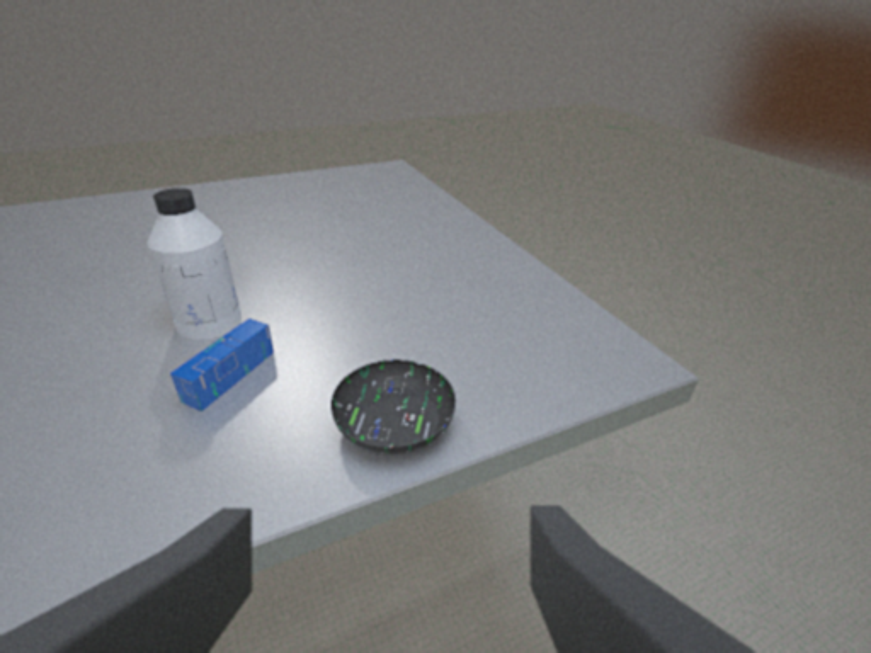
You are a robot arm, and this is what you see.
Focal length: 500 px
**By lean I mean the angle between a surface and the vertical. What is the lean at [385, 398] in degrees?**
89 degrees

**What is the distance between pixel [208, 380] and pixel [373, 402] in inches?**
5 in

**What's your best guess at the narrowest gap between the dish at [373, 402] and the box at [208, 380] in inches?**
3 in

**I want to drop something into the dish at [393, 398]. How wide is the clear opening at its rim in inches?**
4 in

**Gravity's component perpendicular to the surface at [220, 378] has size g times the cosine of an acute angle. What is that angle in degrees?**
90 degrees

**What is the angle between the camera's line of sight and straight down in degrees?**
55 degrees

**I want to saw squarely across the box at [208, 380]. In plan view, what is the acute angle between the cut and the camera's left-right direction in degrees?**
25 degrees

